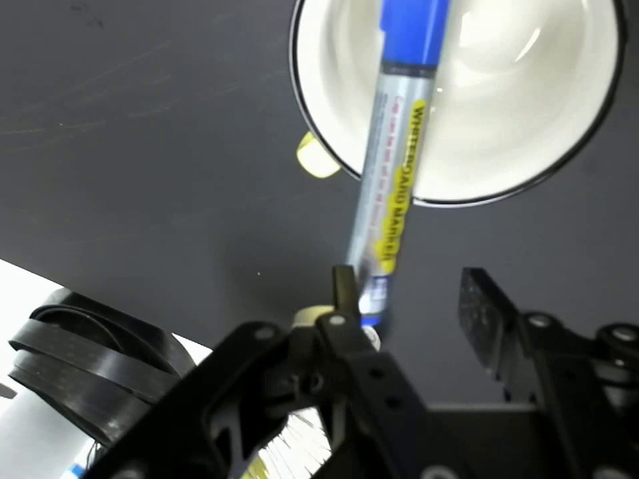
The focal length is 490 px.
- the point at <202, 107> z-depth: 284 millimetres
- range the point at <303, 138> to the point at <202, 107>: 63 millimetres
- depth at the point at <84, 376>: 466 millimetres
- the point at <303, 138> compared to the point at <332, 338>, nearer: The point at <332, 338>
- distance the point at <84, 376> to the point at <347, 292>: 411 millimetres
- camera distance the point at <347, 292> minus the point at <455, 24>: -60 millimetres
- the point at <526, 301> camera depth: 301 millimetres
